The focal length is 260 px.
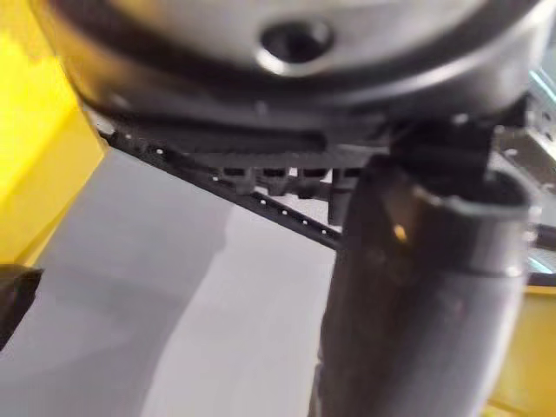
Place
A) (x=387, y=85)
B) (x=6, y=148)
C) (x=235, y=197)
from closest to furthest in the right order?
1. (x=387, y=85)
2. (x=6, y=148)
3. (x=235, y=197)

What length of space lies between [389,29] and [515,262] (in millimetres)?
43

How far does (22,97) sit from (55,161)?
12.4 cm

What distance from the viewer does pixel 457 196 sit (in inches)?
1.74

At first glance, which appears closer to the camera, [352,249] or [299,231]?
[352,249]

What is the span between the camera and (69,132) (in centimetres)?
33.0

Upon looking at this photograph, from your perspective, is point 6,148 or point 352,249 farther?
point 6,148

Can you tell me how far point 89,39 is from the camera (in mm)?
41

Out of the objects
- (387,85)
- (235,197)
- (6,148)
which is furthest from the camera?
(235,197)

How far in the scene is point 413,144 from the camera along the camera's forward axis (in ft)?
0.168

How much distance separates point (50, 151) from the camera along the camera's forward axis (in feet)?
1.004

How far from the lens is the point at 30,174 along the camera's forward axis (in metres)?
0.286

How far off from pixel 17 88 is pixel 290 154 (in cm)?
29.0

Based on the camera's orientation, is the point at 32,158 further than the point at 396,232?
Yes

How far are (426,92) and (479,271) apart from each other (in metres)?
0.032

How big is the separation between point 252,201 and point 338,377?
51.3cm

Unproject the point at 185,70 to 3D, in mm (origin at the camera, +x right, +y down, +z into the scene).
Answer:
(-18, -26, 44)

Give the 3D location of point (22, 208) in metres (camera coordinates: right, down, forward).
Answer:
(-0.313, -0.017, 0.298)

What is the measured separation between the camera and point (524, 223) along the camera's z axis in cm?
4.2

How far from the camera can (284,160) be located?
67 millimetres

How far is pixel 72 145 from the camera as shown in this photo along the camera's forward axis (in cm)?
35.0

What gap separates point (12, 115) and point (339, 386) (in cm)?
32.8

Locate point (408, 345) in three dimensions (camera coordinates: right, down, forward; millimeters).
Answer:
(22, 23, 49)
